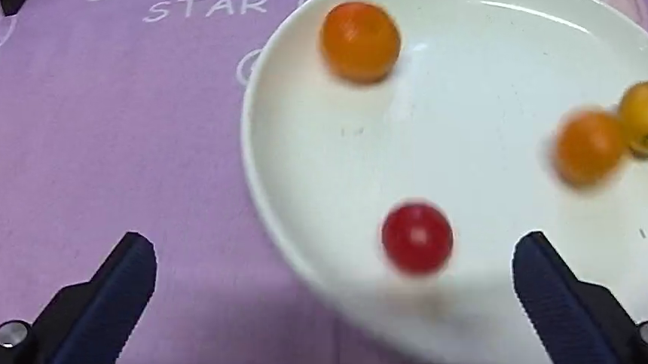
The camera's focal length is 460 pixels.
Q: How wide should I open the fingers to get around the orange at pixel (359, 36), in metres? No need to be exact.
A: 0.04 m
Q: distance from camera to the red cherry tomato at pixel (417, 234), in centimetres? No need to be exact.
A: 17 cm
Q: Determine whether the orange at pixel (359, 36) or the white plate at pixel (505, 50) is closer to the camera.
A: the orange
